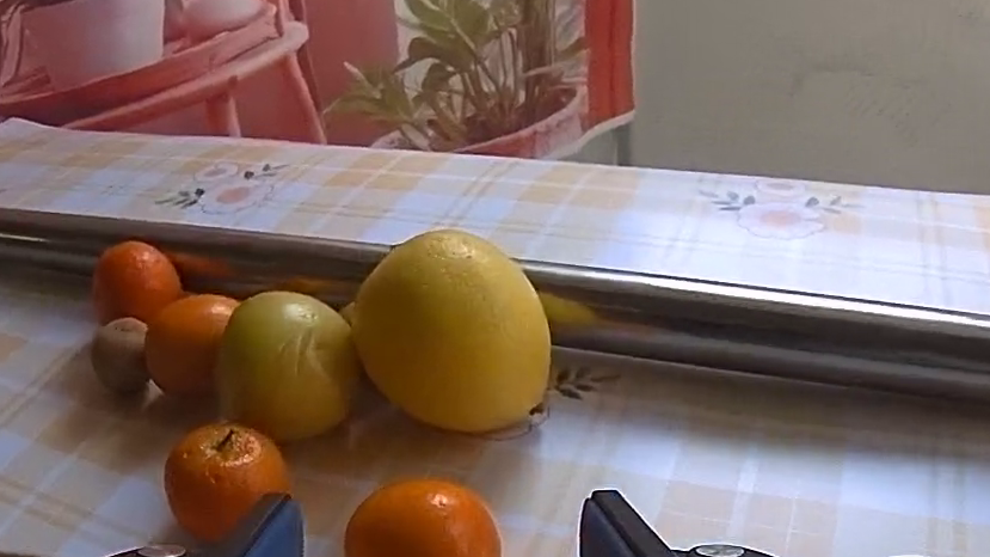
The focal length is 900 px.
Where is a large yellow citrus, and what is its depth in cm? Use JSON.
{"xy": [450, 320], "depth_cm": 24.3}
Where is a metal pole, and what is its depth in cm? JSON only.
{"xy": [801, 336], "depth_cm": 25.3}
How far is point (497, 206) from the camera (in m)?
0.40
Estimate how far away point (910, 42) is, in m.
1.12
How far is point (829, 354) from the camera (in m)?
0.25
